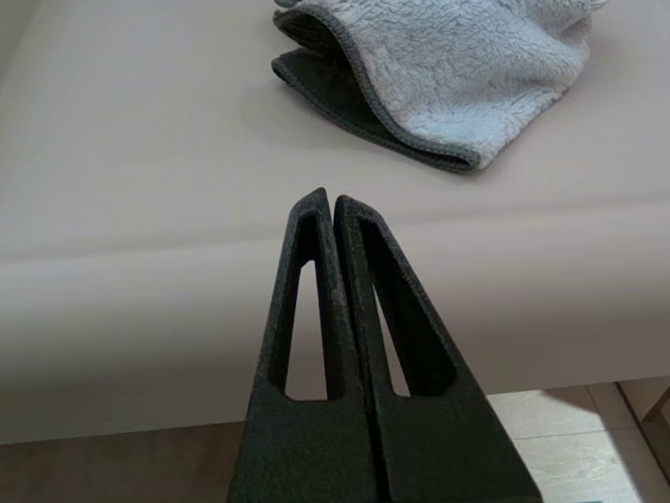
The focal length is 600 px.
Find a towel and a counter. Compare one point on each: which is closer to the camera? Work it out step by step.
Towel: at (441, 37), depth: about 23.9 cm
Counter: at (114, 132), depth: about 27.2 cm
Comparison: 23.9 < 27.2
Answer: towel
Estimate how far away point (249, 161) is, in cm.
25.4
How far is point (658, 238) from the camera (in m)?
0.210
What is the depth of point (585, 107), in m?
0.269
